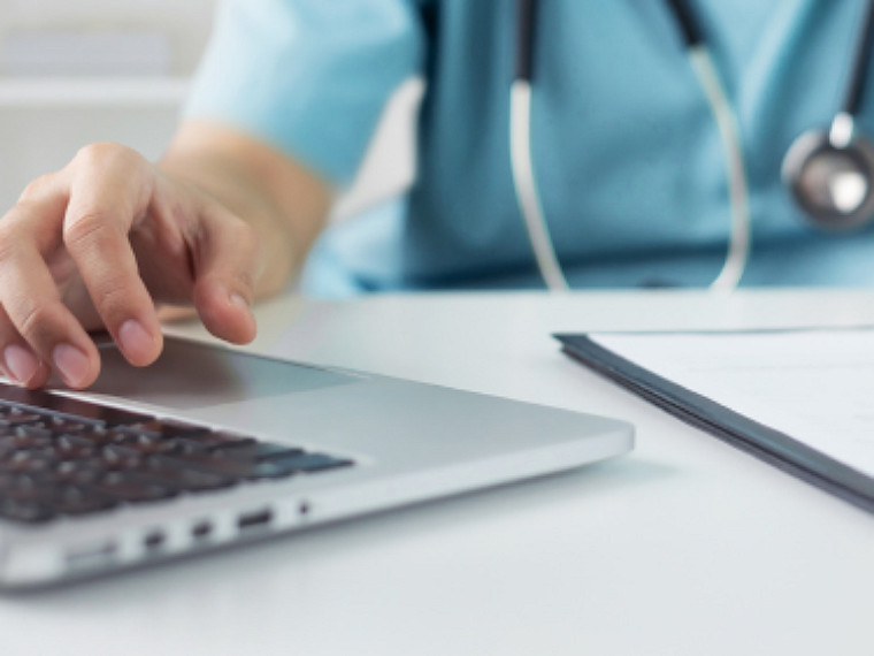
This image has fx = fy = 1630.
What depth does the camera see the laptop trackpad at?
53.9 cm
